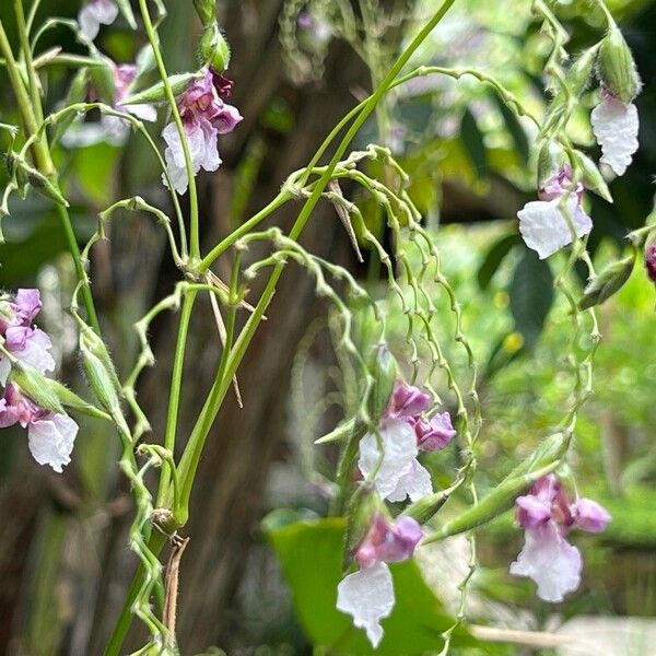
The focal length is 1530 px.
The green stem @ [175, 390] has a width of 0.2 centimetres.
The actual length of the green stem @ [175, 390] is close to 5.2 centimetres.
To grasp the dry brown stick @ [173, 585], the gripper must open about 0.3 centimetres.
End to end, the dry brown stick @ [173, 585] spans about 2.7 centimetres.
